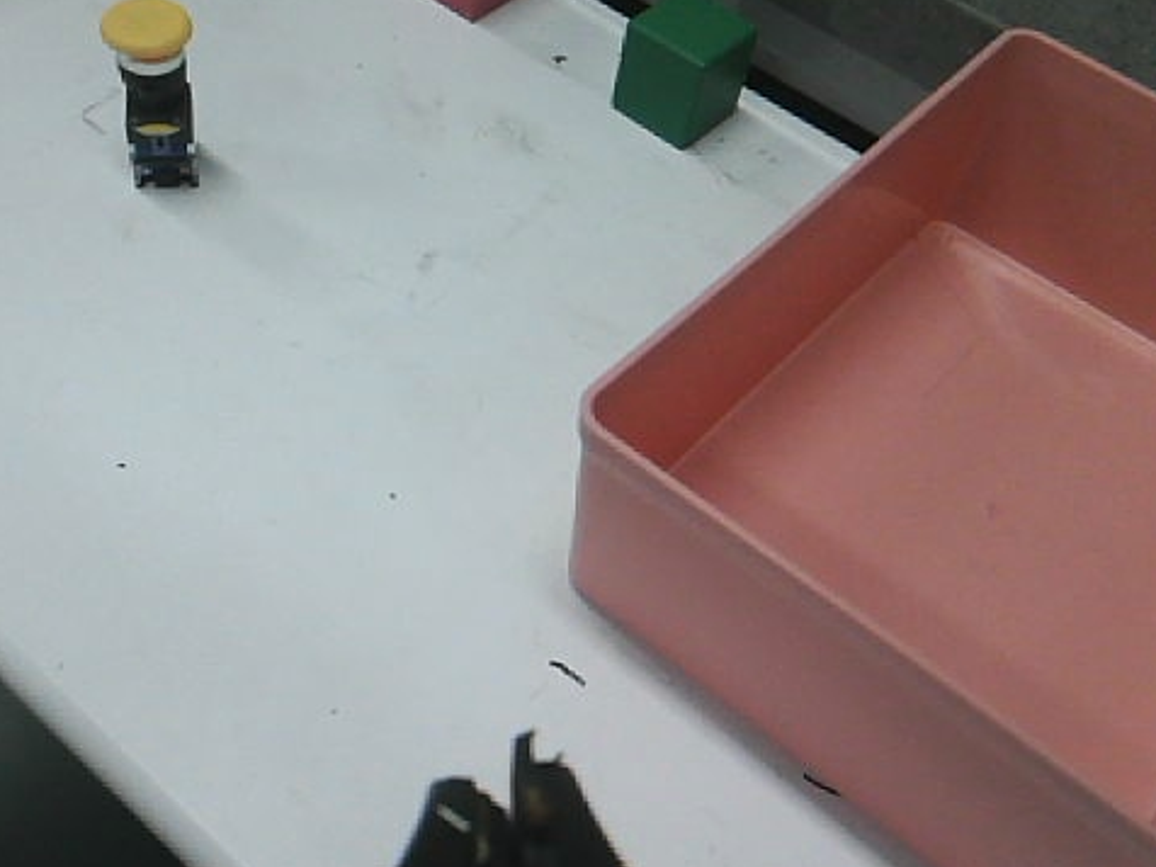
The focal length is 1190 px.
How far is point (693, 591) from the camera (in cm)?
39.7
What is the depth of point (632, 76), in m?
0.598
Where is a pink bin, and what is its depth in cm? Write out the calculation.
Pixel: (924, 494)
Endpoints: (920, 110), (920, 851)
Size in the image = 851 - 110 = 741 px
Actual size ~ 28.5 cm
Distance from the camera = focal length * actual size / size in the image = 1190 * 28.5 / 741 = 45.8 cm
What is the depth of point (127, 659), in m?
0.430
